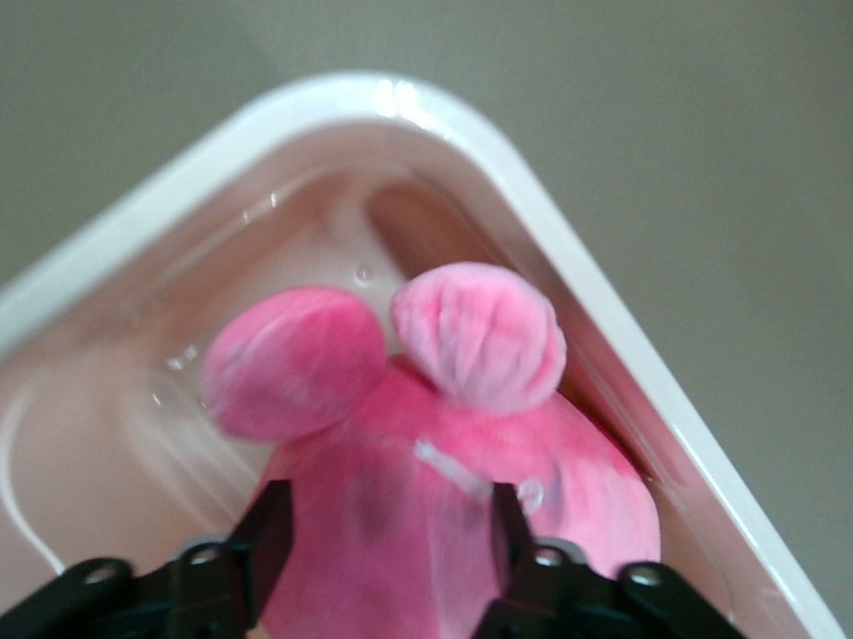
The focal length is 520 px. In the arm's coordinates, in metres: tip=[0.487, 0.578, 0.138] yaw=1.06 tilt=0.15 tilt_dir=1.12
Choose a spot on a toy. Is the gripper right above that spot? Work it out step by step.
Toy: pixel (440, 466)
Going straight down, the gripper lands at: (395, 509)
Offset right in the image ≈ 0.015 m
Offset up in the image ≈ 0.012 m
Image right, in the arm's axes = (cos(yaw), sin(yaw)) = (cos(1.06), sin(1.06)) = (0.489, 0.872)
Image up, in the arm's axes = (-sin(yaw), cos(yaw)) = (-0.872, 0.489)
Move = offset right · image right + offset up · image up = 0.015 · (0.489, 0.872) + 0.012 · (-0.872, 0.489) = (-0.003, 0.019) m
New position = tip + move = (0.487, 0.578) + (-0.003, 0.019) = (0.484, 0.597) m
Distance to move = √((-0.003)² + 0.019²) = 0.019 m
Lined up (within 0.02 m)? 0.019 < 0.02, so yes
